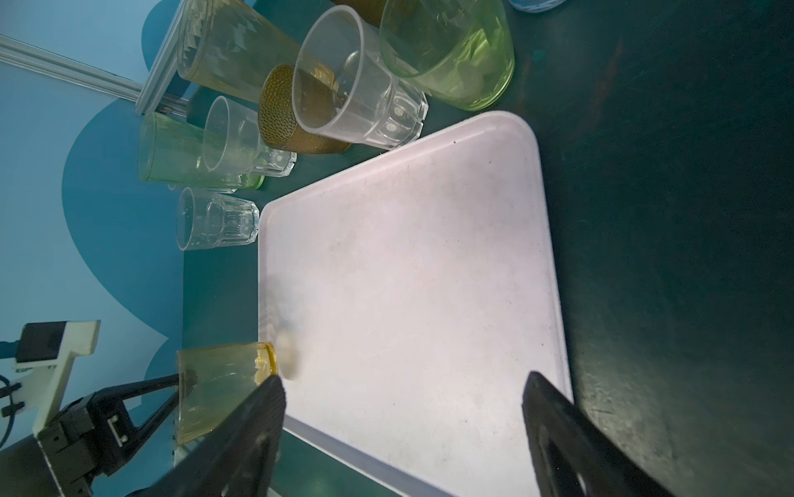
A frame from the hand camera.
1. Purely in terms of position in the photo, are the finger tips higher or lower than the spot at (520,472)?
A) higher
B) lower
A
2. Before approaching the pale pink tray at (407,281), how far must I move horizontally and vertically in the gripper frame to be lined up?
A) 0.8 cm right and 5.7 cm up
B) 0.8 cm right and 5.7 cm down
B
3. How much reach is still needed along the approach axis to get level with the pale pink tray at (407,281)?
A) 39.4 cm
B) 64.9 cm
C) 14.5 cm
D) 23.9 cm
C
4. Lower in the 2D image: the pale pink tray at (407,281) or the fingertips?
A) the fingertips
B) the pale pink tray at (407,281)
A
